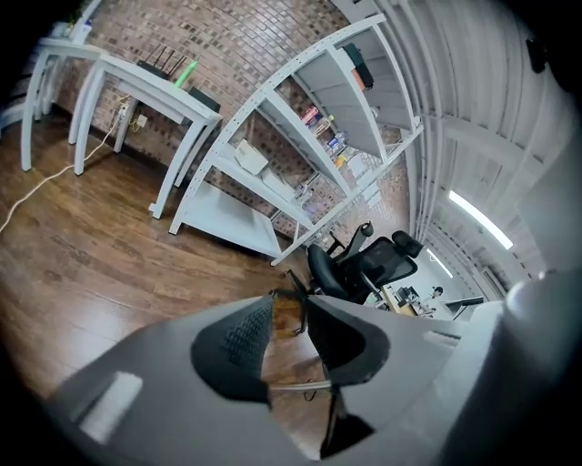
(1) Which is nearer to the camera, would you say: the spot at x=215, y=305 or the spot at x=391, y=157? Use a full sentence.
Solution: Between the spot at x=215, y=305 and the spot at x=391, y=157, the one more in the foreground is the spot at x=215, y=305.
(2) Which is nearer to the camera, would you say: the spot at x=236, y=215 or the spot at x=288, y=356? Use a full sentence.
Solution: Between the spot at x=236, y=215 and the spot at x=288, y=356, the one more in the foreground is the spot at x=288, y=356.
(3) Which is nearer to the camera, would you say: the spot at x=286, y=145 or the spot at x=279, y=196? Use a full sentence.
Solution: Between the spot at x=286, y=145 and the spot at x=279, y=196, the one more in the foreground is the spot at x=279, y=196.
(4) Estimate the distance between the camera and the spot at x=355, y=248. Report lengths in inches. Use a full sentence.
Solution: The range from the camera to the spot at x=355, y=248 is 66.2 inches.
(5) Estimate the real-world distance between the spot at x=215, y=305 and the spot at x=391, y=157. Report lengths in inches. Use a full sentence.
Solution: From the spot at x=215, y=305 to the spot at x=391, y=157 it is 64.8 inches.
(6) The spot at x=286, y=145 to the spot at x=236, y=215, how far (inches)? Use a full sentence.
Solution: The direct distance between the spot at x=286, y=145 and the spot at x=236, y=215 works out to 32.4 inches.
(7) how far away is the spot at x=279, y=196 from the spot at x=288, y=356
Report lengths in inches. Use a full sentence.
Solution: Going straight from the spot at x=288, y=356 to the spot at x=279, y=196 covers 44.7 inches.
